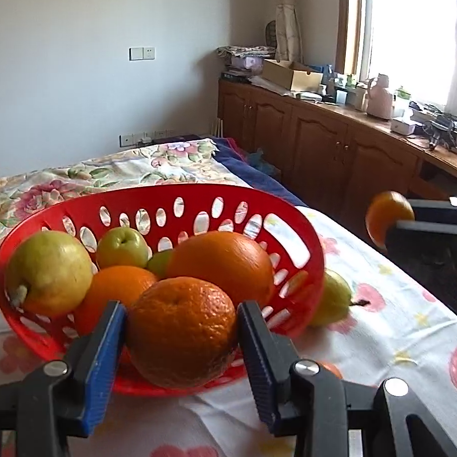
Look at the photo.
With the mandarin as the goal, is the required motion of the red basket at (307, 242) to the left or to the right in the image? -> left
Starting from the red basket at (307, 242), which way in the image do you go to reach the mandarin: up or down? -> down
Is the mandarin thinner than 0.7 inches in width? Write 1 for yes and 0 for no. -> 0
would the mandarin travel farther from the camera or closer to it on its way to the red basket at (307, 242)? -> farther
